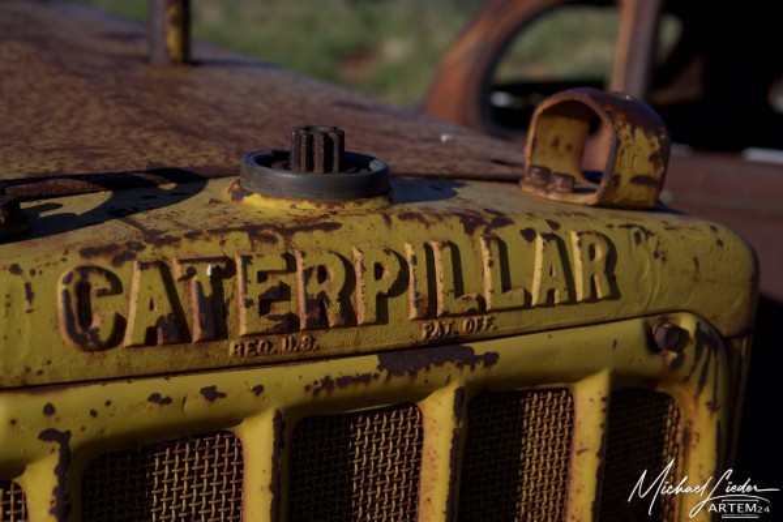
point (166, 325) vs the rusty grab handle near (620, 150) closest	point (166, 325)
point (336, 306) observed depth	84.8 centimetres
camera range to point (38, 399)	79.3 centimetres
